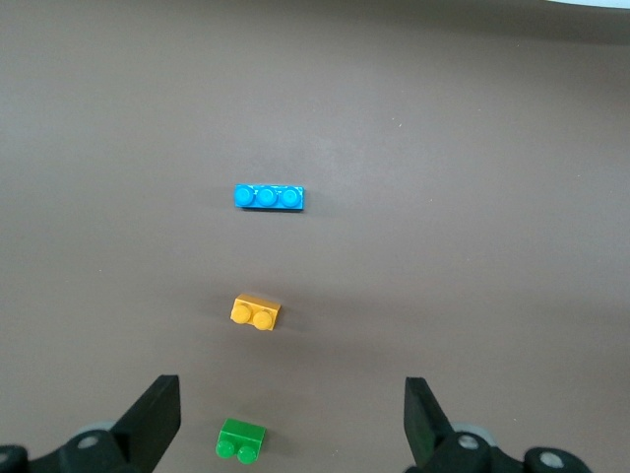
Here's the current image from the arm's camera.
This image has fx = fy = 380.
Operator: The yellow block @ [254, 312]: more than 300 mm from the lens or not?
Robot: yep
Operator: At what distance from the camera does the spot at pixel [473, 188] appear?
Robot: That's 563 mm.
Operator: Tell me the distance from the viewpoint to the blue brick @ [269, 196].
Robot: It's about 522 mm away.
Operator: Estimate the camera's range to the green brick @ [240, 440].
Robot: That's 549 mm.
Operator: Is distance camera to the spot at pixel [473, 34] smaller than 900 mm?
Robot: yep
